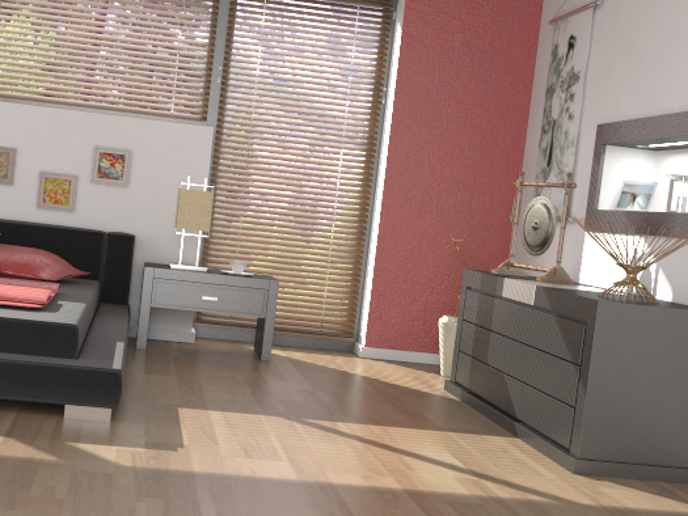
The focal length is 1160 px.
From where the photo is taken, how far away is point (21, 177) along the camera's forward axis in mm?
6210

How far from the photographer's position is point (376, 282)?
6684 millimetres

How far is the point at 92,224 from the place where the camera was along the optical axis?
6290 mm

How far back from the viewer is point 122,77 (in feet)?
21.5

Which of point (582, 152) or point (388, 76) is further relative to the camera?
point (388, 76)

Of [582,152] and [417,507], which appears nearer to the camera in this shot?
[417,507]

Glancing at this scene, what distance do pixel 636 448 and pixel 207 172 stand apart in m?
3.10

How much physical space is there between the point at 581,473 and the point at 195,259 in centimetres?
295

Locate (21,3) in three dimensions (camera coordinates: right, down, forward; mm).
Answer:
(-1814, -1435, 6487)

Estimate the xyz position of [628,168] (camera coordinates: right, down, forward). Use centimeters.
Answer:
(135, -43, 563)

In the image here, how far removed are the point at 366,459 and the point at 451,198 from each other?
308cm

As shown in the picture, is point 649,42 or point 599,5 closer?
point 649,42

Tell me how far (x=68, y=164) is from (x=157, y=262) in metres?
0.72

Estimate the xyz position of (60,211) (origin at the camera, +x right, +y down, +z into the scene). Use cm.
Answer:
(-154, -25, 626)

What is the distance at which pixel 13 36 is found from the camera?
645 centimetres

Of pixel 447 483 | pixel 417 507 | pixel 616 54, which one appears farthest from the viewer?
pixel 616 54

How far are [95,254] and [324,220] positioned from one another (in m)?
1.43

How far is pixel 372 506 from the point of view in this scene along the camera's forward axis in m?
3.25

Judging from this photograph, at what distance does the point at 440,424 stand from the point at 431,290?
208cm

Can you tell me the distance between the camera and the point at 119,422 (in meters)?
3.98

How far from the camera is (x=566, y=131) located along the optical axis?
6097 millimetres

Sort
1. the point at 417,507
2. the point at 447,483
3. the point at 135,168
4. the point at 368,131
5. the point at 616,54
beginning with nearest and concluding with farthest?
the point at 417,507, the point at 447,483, the point at 616,54, the point at 135,168, the point at 368,131

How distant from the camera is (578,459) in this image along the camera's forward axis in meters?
4.07
